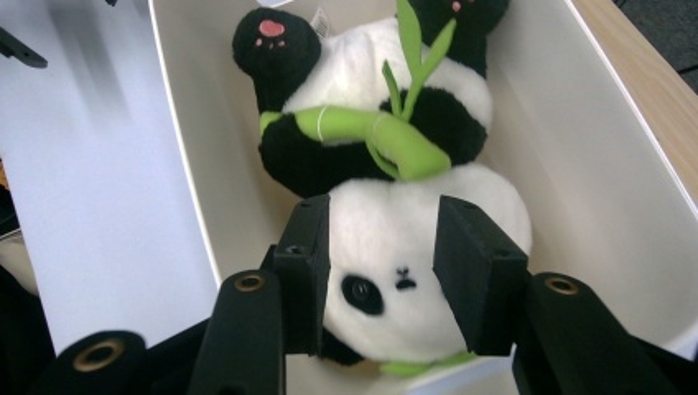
Checking: how far is the surface at 269,37 from my camera right now? Answer in a sentence. Answer: The camera is 19.3 centimeters from the surface at 269,37.
Quick sanity check: the surface at 604,106 more than 11 centimeters out from the camera? Return a boolean. Answer: true
For this image, is the surface at 529,109 less than 10 centimeters away from the camera? Return a boolean. Answer: false
Tell me how far it is between the surface at 269,37 and the surface at 56,171. Answer in a sentence. Answer: The distance is about 27.8 centimeters.
how much deeper in the frame is the surface at 38,73 than the surface at 344,344
Tell me briefly. Answer: Something like 15.5 centimeters.
Of the surface at 313,346 and the surface at 56,171, which has the smaller depth? Tell me briefly. Answer: The surface at 313,346, I think.
Give me the direct distance from the surface at 38,73 to the surface at 344,344. Tell me briefly. Answer: Around 40.9 centimeters.
